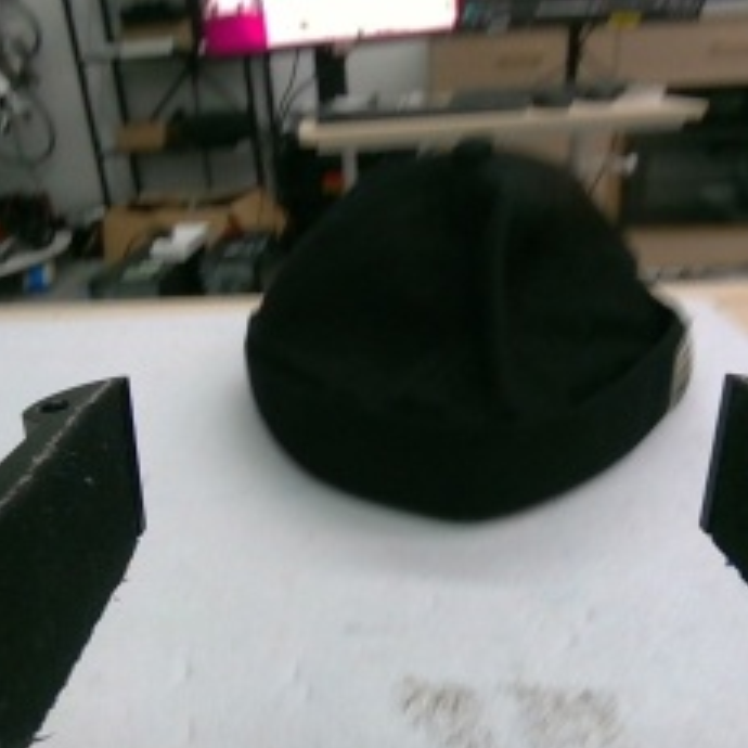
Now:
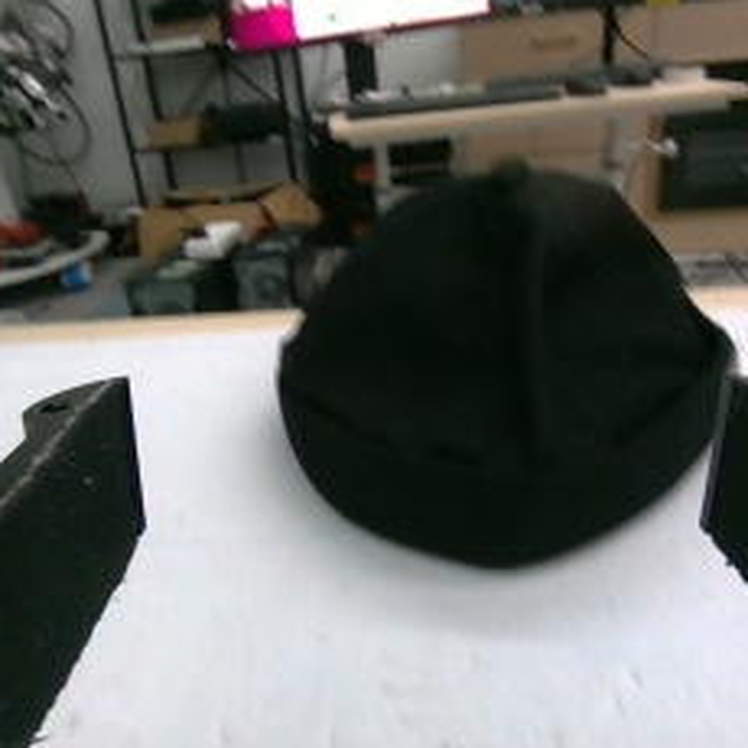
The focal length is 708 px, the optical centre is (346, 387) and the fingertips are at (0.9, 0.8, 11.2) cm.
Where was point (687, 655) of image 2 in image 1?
[639, 594]
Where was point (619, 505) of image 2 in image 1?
[577, 463]
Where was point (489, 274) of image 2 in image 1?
[454, 244]
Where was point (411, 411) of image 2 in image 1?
[377, 370]
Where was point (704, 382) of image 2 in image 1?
[655, 352]
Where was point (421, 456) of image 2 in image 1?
[386, 410]
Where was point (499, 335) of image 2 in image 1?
[463, 300]
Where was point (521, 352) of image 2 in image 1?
[484, 314]
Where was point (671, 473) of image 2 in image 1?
[627, 437]
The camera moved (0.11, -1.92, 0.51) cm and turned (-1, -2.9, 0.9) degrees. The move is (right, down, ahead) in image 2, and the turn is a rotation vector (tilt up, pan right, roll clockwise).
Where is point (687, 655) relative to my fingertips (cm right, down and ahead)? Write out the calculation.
In image 1: (639, 594)
Lens distortion: small
Corrected for the turn = (639, 594) rotated by (1, 2.9, -0.9) degrees = (684, 580)
Parallax in y = 580 - 655 = -75 px
Pixels from centre = 580 - 387 = 193 px
Depth = (focal length * move down - pixels from centre * move ahead) / parallax = (708 * (-1.92) - 193 * 0.51) / (-75) = (-1359.36 - 98.43) / (-75) = -1457.79 / (-75) = 19.4 cm
Right of the camera = (x - centre x) * depth / focal length = (687 - 346) * 19.4 / 708 = 9.3 cm
Down from the camera = (y - centre y) * depth / focal length = (655 - 387) * 19.4 / 708 = 7.3 cm
From the fingertips = (right, down, depth) - fingertips = (9.3, 7.3, 19.4) - (0.9, 0.8, 11.2) = (8.4, 6.5, 8.2) cm
Between the fingers? no
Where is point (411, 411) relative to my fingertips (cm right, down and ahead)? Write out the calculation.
In image 1: (377, 370)
Lens distortion: small
Corrected for the turn = (377, 370) rotated by (1, 2.9, -0.9) degrees = (413, 357)
Parallax in y = 357 - 411 = -54 px
Pixels from centre = 357 - 387 = -30 px
Depth = (focal length * move down - pixels from centre * move ahead) / parallax = (708 * (-1.92) - (-30) * 0.51) / (-54) = (-1359.36 - (-15.3)) / (-54) = -1344.06 / (-54) = 24.9 cm
Right of the camera = (x - centre x) * depth / focal length = (411 - 346) * 24.9 / 708 = 2.3 cm
Down from the camera = (y - centre y) * depth / focal length = (411 - 387) * 24.9 / 708 = 0.8 cm
From the fingertips = (right, down, depth) - fingertips = (2.3, 0.8, 24.9) - (0.9, 0.8, 11.2) = (1.4, 0.0, 13.7) cm
Between the fingers? no
